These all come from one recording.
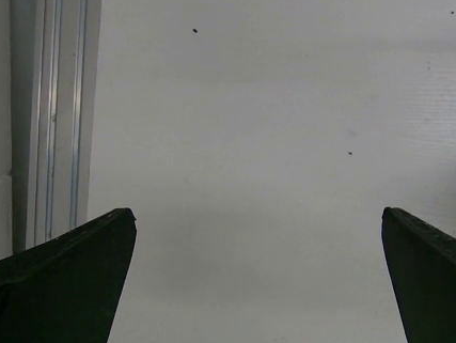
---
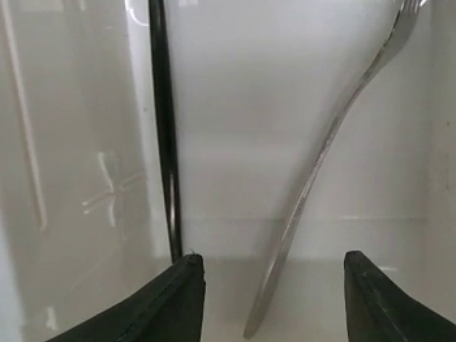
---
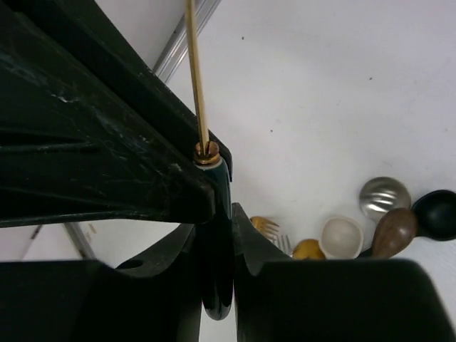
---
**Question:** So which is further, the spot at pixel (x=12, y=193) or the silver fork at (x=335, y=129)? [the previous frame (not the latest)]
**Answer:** the silver fork at (x=335, y=129)

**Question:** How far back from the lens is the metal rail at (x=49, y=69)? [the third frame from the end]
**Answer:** roughly 45.2 centimetres

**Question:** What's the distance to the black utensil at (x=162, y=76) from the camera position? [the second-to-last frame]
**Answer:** roughly 21.8 centimetres

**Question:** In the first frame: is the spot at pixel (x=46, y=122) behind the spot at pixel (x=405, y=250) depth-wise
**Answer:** yes

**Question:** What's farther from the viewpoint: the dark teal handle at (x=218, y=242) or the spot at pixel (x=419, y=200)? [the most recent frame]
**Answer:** the spot at pixel (x=419, y=200)

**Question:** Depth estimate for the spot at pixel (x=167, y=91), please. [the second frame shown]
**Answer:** roughly 21.9 centimetres

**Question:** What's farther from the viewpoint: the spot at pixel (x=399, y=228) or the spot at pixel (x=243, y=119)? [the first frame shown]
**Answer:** the spot at pixel (x=243, y=119)

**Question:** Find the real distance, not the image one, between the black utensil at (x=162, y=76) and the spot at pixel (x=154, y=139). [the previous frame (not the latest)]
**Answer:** roughly 2.7 centimetres

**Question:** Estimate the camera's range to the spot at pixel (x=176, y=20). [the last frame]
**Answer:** roughly 63.1 centimetres

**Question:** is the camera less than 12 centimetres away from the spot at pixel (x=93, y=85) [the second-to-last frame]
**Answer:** no

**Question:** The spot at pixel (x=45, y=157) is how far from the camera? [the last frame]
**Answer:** roughly 7.6 centimetres

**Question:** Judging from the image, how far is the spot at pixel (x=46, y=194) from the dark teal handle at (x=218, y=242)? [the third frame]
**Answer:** roughly 5.7 centimetres

